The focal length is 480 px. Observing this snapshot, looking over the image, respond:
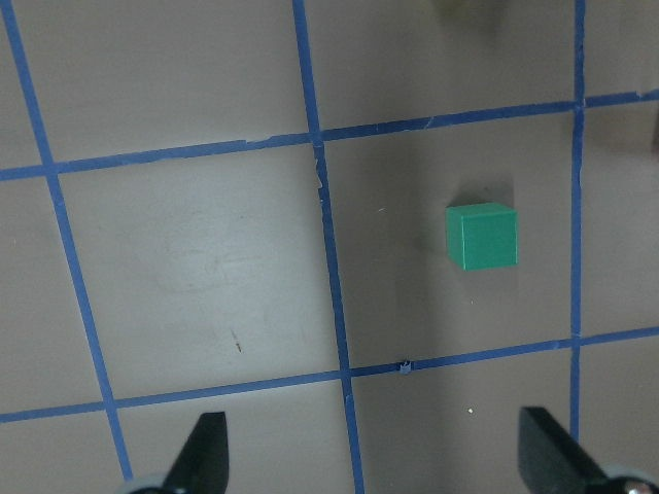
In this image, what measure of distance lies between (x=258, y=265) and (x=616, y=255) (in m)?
0.350

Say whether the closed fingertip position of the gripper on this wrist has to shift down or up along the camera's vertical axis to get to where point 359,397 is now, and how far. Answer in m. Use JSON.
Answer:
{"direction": "down", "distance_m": 0.097}

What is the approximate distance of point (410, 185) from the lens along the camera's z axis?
443 millimetres

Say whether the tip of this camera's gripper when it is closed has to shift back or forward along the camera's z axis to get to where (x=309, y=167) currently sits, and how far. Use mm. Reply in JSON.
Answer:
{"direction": "forward", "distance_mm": 274}

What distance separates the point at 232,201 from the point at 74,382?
24.4 centimetres

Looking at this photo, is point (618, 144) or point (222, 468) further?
point (618, 144)

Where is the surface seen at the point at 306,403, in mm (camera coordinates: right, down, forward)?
(-27, 160, 493)

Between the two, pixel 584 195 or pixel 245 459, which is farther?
pixel 245 459

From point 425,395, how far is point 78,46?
1.504 feet

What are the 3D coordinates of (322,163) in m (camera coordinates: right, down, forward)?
(-0.009, -0.078, 0.434)

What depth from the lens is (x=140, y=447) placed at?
1.624 ft

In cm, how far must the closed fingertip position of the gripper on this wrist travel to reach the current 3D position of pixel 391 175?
30.9

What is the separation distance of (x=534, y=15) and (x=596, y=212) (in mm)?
190

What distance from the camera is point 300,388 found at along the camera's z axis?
1.601 feet

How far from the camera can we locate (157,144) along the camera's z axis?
423 mm

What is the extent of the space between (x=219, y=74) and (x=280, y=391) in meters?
0.309

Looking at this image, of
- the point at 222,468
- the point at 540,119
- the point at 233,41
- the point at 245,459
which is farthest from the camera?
the point at 245,459

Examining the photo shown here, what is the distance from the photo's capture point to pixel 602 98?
432 mm

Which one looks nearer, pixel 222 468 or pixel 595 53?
pixel 222 468

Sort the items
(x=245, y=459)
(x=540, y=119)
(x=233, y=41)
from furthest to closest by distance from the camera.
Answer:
(x=245, y=459) → (x=540, y=119) → (x=233, y=41)

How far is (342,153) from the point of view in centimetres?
43.3

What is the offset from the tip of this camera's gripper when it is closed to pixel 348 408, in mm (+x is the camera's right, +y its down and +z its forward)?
(4, 108, 336)

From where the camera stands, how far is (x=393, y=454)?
0.513 m

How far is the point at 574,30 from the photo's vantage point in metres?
0.417

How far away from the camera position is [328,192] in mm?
441

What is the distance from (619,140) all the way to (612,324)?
7.31 inches

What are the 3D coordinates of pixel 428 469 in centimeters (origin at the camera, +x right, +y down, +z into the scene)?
(10.5, 24.1, 52.0)
